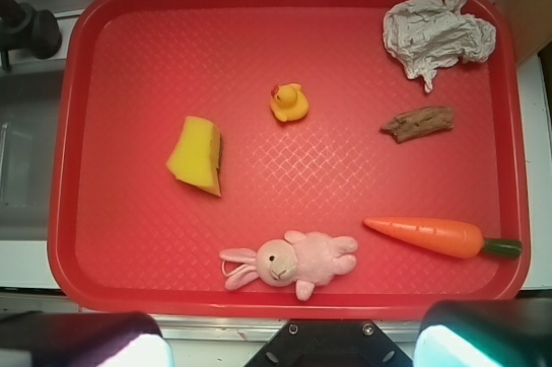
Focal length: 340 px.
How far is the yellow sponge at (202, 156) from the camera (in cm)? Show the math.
True size: about 5.2 cm
Opposite edges: (191, 184), (216, 125)
Size in the image = sqrt((216 - 191)^2 + (184 - 125)^2) = 64 px
Depth = focal length * true size / size in the image = 340 * 5.2 / 64 = 27.6 cm
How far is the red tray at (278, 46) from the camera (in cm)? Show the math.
True size: about 40.6 cm
Opposite edges: (56, 151), (522, 151)
Size in the image = 522 - 56 = 466 px
Depth = focal length * true size / size in the image = 340 * 40.6 / 466 = 29.6 cm
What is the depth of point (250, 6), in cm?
30.8
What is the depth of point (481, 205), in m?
0.29
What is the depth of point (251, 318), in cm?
28.0
